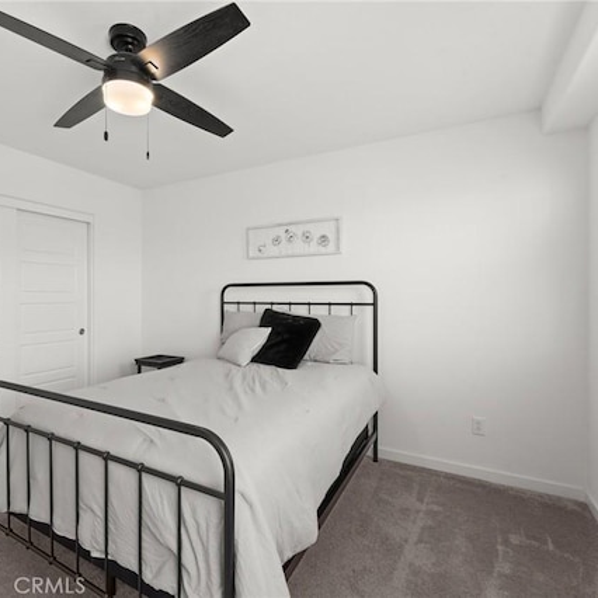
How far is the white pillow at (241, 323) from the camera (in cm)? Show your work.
Edge pixels: (221, 332), (262, 313)
Physical size: about 38.8 cm
Size in the image = sqrt((262 - 221)^2 + (332 - 313)^2) = 45 px
Focal length: about 380 px
Depth = focal length * physical size / size in the image = 380 * 38.8 / 45 = 327.6 cm
